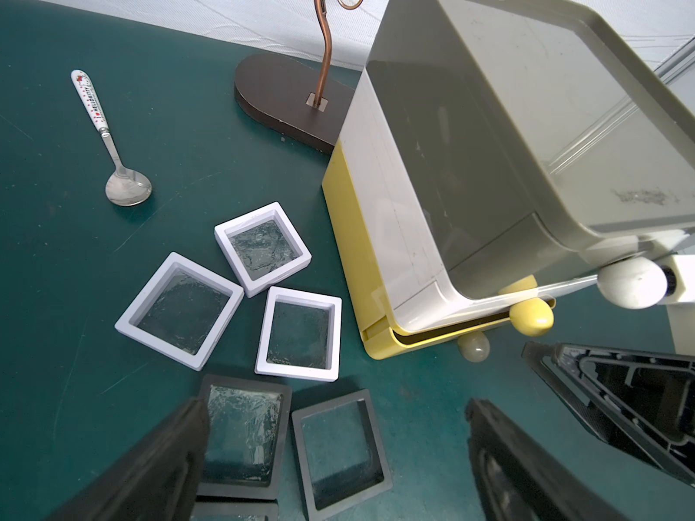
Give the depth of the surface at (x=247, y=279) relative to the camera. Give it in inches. About 10.2 in from the camera.
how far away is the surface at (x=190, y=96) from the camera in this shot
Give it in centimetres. Its depth is about 34.0 cm.
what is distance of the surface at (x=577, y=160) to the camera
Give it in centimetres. The camera is 14.0 cm from the surface at (x=577, y=160).
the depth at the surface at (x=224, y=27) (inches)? 15.7 in, roughly.
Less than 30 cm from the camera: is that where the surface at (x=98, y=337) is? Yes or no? yes
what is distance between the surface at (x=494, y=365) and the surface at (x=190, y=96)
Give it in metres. Estimated: 0.453 m.
